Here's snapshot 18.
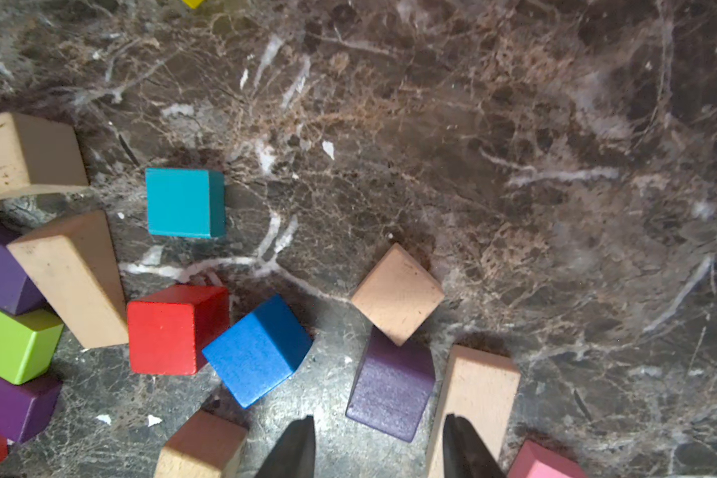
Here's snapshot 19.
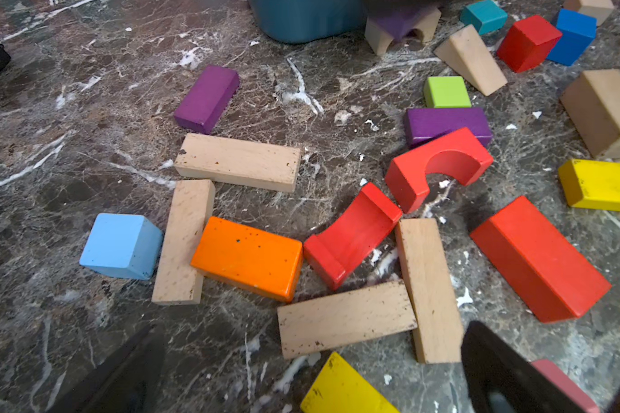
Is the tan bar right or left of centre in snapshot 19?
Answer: left
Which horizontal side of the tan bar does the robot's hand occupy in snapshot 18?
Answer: left
